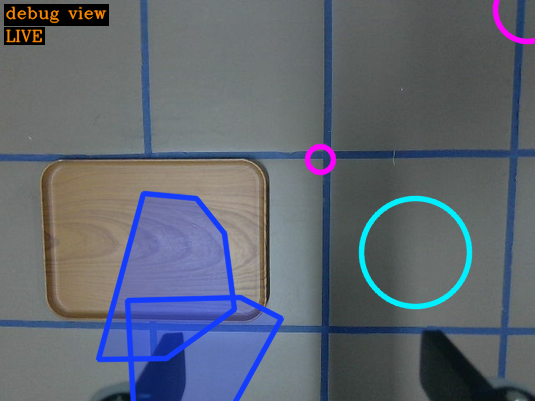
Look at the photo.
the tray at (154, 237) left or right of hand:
left
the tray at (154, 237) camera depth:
53.5 cm
